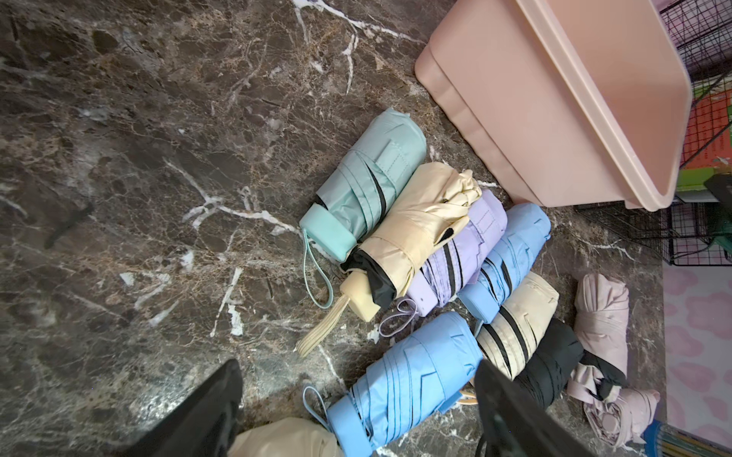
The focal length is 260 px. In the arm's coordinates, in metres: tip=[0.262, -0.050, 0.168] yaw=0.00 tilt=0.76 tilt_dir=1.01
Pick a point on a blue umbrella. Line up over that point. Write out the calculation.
Blue umbrella: at (412, 376)
Spot straight below the gripper: (281, 312)
Offset right in the picture ≈ 0.116 m
Offset up in the picture ≈ -0.058 m
Picture right, in the arm's axes = (cos(yaw), sin(yaw)) = (cos(0.00), sin(0.00)) = (1.000, 0.000)
Picture up, in the arm's axes = (-sin(yaw), cos(yaw)) = (0.000, 1.000)
Move = offset right × picture right + offset up × picture up = 0.116 × (1.000, 0.000) + (-0.058) × (0.000, 1.000) = (0.116, -0.058) m
Goal = tip + move = (0.262, -0.050) + (0.116, -0.058) = (0.378, -0.108) m
Length of the move = √(0.116² + (-0.058)²) = 0.130 m
Already lined up (within 0.02 m)? 0.130 ≥ 0.02, so no
